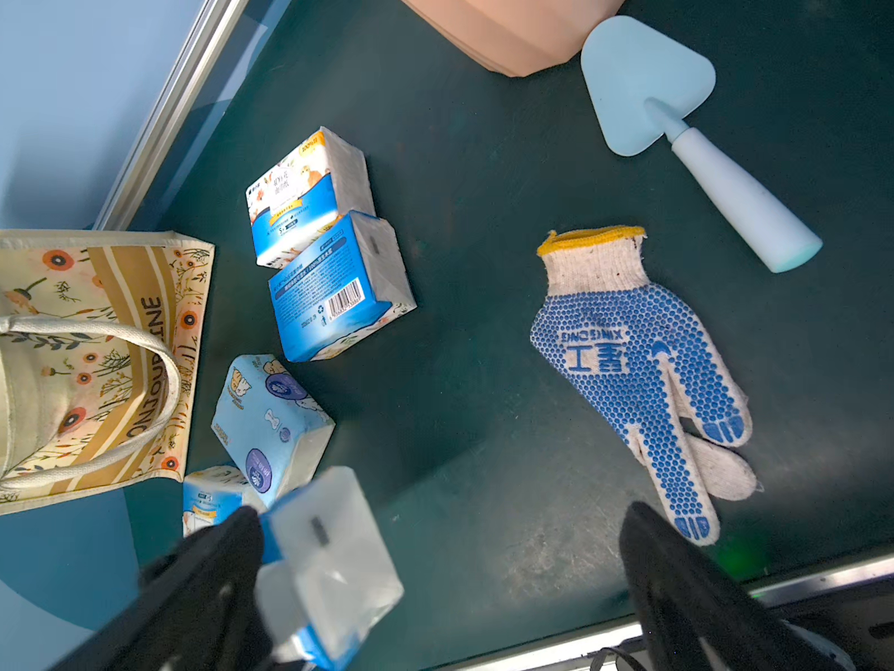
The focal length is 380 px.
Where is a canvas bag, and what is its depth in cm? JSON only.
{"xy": [47, 361], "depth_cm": 39.2}
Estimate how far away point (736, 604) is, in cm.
6.1
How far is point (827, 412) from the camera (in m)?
0.225
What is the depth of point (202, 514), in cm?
45.4
